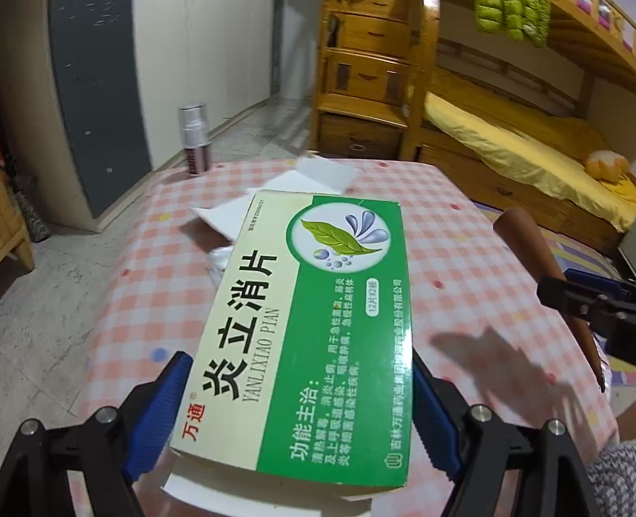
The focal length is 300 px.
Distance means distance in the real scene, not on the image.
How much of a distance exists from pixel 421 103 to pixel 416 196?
0.987 metres

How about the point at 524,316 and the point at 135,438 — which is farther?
the point at 524,316

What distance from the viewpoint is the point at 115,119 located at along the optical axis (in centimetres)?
79.4

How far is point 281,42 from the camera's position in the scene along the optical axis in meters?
2.093

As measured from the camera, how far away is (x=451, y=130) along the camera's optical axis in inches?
43.55

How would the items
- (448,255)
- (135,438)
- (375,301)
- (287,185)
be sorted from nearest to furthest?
(135,438) < (375,301) < (448,255) < (287,185)

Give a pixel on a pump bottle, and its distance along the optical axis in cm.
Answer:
(195, 140), 32.8 cm

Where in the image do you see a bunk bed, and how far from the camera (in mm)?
(511, 135), 1184 mm

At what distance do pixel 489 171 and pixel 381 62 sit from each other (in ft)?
2.512

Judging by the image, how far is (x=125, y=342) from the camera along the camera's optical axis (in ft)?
0.574

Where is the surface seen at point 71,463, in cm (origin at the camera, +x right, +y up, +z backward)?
(-6.3, -5.3, -4.3)

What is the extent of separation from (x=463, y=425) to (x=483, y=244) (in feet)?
0.964

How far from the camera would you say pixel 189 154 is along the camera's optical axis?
336mm

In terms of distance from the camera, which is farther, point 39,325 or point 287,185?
point 39,325

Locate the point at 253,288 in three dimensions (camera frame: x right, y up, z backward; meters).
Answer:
(-0.025, -0.012, -0.115)

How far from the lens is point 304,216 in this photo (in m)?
0.143

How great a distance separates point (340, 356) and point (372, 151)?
146.1 centimetres

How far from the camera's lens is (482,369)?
0.189m

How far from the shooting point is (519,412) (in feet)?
0.528

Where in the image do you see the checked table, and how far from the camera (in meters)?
[463, 261], 0.280 meters
